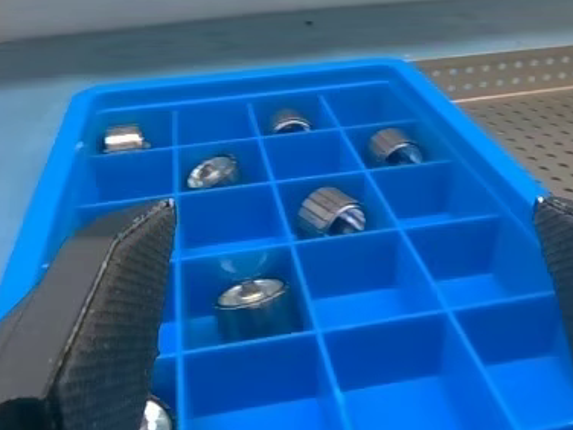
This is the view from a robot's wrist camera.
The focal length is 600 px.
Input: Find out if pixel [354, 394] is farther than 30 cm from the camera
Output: no
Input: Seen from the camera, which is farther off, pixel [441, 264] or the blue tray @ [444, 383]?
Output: Pixel [441, 264] is farther.
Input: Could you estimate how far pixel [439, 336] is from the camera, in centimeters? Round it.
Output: Looks like 24 cm.
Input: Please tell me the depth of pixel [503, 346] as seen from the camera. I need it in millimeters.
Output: Roughly 244 mm.
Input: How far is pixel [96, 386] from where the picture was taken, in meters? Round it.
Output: Maybe 0.07 m.
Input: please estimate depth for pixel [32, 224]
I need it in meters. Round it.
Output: About 0.27 m.
